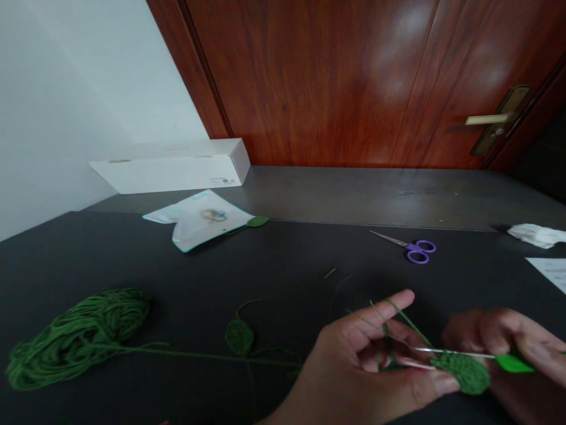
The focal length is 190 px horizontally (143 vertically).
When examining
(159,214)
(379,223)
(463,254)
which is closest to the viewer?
(463,254)

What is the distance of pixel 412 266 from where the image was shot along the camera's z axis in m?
0.267

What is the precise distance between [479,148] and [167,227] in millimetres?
937

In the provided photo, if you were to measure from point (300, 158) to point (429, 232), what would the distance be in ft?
1.848

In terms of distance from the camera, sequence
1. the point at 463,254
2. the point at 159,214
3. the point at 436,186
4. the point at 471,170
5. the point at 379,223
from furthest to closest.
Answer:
the point at 471,170 → the point at 436,186 → the point at 159,214 → the point at 379,223 → the point at 463,254

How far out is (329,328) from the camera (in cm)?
14.3

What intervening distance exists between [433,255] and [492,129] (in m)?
0.600

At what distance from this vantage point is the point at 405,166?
0.618 meters

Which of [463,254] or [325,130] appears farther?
[325,130]

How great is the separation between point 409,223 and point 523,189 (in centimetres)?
44.1

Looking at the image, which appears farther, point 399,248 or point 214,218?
point 214,218

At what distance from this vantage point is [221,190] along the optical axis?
626 millimetres

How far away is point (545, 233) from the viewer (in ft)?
0.818

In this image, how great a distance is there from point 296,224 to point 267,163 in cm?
48.6

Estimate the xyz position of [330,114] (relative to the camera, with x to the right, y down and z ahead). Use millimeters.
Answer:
(154, -415, 570)

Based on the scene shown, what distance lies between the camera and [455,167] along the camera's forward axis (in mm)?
574

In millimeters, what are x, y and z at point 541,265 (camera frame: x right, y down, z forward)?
(413, 115, 228)

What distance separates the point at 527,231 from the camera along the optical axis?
261 mm

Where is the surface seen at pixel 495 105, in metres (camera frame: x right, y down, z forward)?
(0.587, -0.395, 0.405)

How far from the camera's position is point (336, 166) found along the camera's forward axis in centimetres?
70.7

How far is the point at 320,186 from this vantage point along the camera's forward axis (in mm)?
550

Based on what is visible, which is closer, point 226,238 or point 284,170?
point 226,238

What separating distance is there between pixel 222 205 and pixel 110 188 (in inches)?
14.46
